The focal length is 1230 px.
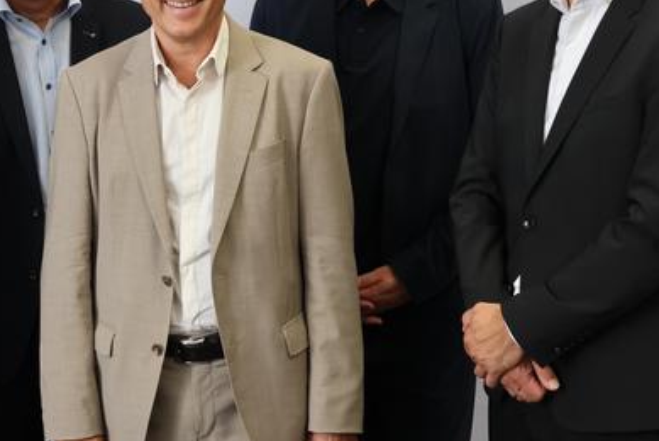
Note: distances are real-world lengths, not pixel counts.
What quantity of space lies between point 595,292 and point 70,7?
4.28 ft

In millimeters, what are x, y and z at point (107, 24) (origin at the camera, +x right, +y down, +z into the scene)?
(-507, -448, 2773)

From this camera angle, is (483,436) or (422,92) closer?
(422,92)

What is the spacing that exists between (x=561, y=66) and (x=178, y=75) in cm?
75

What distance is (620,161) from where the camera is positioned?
233cm

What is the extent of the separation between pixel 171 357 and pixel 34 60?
84cm

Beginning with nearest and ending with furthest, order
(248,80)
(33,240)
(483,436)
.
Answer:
(248,80)
(33,240)
(483,436)

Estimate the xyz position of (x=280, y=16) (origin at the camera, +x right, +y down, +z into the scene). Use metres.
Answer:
(-0.12, -0.50, 2.98)

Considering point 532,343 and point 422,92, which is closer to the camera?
point 532,343

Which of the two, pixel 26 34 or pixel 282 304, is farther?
pixel 26 34

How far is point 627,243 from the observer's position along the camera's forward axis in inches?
89.3

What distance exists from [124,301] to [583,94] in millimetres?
935

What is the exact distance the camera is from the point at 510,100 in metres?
2.48

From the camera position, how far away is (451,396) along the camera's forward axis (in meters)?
2.99

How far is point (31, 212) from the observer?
8.81 ft

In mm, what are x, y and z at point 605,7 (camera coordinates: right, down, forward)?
(525, -407, 2406)

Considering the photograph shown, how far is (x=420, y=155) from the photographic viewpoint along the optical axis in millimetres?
2859

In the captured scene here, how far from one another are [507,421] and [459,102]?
737mm

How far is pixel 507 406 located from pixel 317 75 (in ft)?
2.59

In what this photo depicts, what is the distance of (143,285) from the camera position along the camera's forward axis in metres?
2.25

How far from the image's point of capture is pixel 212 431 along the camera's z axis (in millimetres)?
2308

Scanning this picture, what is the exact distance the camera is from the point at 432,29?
112 inches

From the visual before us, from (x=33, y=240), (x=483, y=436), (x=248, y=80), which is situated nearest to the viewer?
(x=248, y=80)
